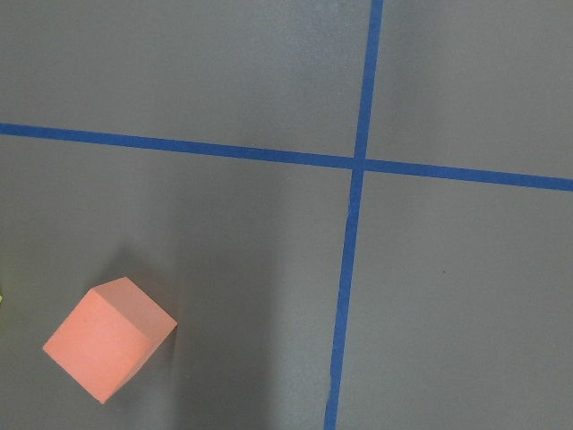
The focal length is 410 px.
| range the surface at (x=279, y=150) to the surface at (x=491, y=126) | 0.179 metres |
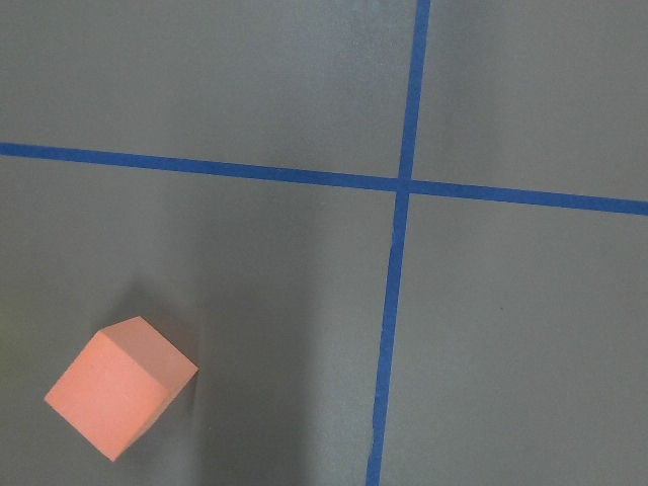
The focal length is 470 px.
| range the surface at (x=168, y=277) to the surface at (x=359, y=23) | 0.242 metres |
